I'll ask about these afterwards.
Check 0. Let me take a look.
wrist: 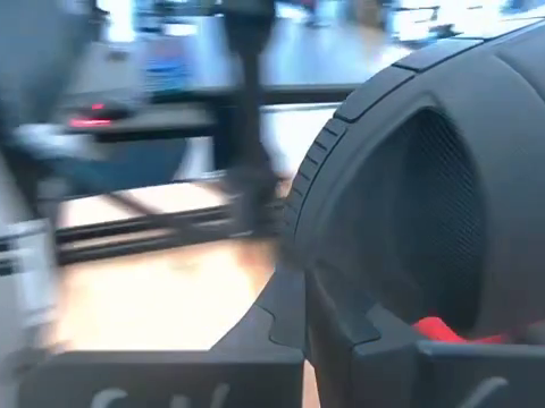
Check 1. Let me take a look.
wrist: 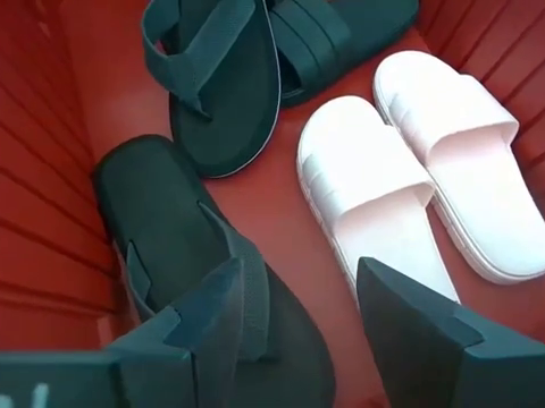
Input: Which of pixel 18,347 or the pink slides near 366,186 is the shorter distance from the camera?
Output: Pixel 18,347.
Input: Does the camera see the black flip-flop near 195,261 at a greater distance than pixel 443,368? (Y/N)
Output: Y.
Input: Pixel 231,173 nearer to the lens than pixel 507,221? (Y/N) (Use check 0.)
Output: N.
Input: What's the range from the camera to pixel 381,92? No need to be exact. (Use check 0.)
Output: 11 cm.
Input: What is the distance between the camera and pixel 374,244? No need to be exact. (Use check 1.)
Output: 32 cm.
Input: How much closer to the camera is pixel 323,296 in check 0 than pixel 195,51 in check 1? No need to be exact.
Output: 24 cm.
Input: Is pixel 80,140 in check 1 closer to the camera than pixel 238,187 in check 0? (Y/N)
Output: Y.
